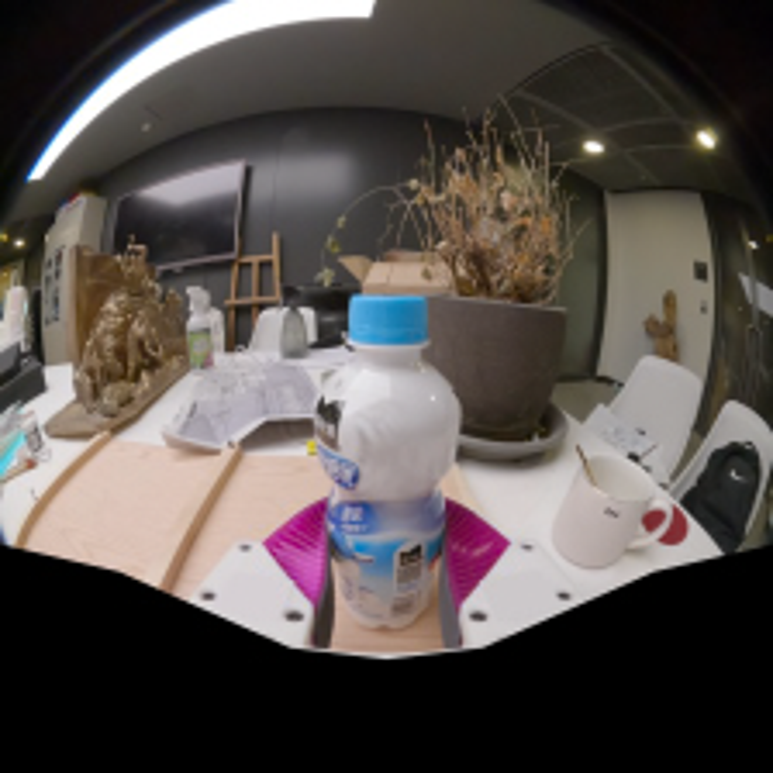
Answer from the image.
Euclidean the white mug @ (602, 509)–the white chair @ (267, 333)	179.8 cm
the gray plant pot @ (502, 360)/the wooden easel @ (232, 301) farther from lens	The wooden easel
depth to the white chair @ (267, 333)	168.4 cm
